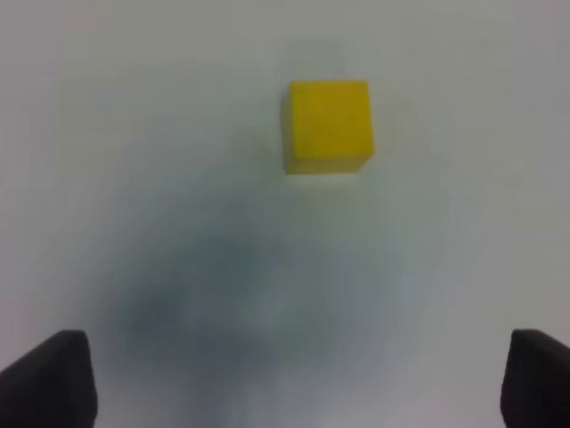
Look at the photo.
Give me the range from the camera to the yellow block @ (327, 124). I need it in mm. 249mm
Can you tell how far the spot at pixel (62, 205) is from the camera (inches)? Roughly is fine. 10in
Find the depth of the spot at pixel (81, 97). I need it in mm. 272mm
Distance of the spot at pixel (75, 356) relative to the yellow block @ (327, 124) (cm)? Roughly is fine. 17cm
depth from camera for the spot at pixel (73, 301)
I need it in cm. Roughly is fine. 26cm
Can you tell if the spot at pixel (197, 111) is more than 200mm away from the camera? Yes
